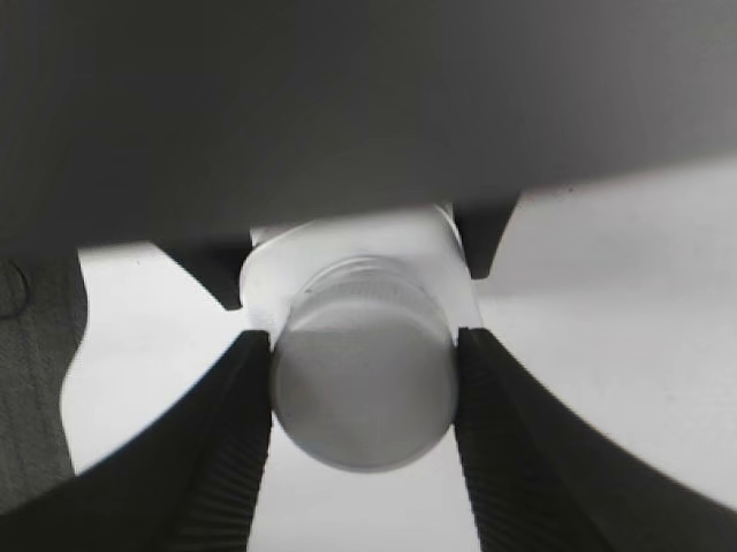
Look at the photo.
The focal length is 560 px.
Work out how far the cap seen at column 363, row 397 is from the spot at column 160, row 518. Tell me briefly.
=> Around 58 millimeters.
Give me the depth of the spot at column 160, row 518. Tell me briefly.
=> It's about 61 millimeters away.
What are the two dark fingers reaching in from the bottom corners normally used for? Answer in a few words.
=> Gripping and holding objects
Work out which of the spot at column 494, row 459 and the spot at column 628, row 392 is closer to the camera. Tell me briefly.
=> The spot at column 494, row 459, I think.
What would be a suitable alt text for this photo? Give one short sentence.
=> A pale, round-ended object sits between the dark fingers of a gripper above a white surface.
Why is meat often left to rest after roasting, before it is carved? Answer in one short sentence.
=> Resting helps the meat keep more of its juices when it is cut.
Along the viewing direction, how far away is the cap seen at column 363, row 397? Tell me briefly.
=> 115 millimeters or so.
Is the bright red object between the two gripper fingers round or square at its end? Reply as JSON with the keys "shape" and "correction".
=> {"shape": "round", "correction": "The object is not bright red; it is whitish grey."}
